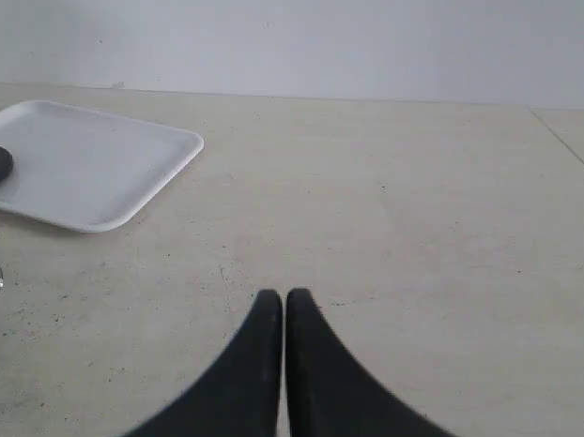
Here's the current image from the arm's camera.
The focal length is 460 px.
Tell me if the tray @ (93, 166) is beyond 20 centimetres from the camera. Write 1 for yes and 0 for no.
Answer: 1
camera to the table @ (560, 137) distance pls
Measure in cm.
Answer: Looks like 58.7 centimetres.
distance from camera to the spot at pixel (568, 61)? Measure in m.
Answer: Around 0.605 metres.
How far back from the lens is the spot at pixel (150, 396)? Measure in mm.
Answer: Close to 278 millimetres.
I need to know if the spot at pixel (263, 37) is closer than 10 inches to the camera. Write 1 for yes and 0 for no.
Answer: 0
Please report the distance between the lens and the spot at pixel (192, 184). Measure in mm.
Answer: Depth: 467 millimetres.
